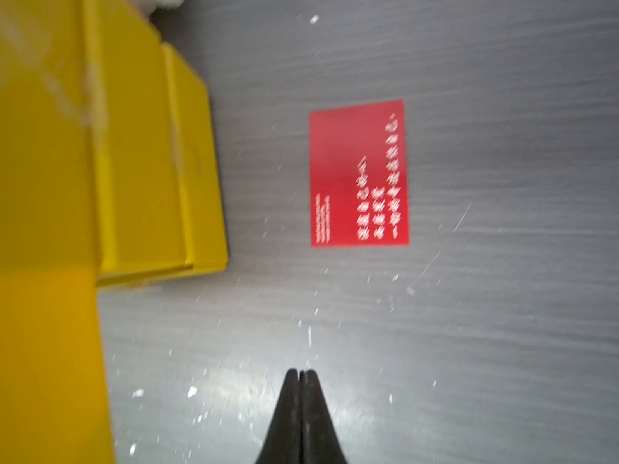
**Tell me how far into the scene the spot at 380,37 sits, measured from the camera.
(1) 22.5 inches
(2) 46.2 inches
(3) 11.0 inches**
3

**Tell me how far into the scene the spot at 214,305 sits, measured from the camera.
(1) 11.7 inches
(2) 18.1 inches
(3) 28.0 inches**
1

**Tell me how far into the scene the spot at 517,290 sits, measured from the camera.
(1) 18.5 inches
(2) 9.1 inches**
2

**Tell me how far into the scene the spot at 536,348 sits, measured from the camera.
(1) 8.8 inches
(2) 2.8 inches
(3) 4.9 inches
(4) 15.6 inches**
1

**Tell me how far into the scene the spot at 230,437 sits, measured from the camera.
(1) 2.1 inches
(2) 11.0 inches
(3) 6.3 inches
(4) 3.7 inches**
2

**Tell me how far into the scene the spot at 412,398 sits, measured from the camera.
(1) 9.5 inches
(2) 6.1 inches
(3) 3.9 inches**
1

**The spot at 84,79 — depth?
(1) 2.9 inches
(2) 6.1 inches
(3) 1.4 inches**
2

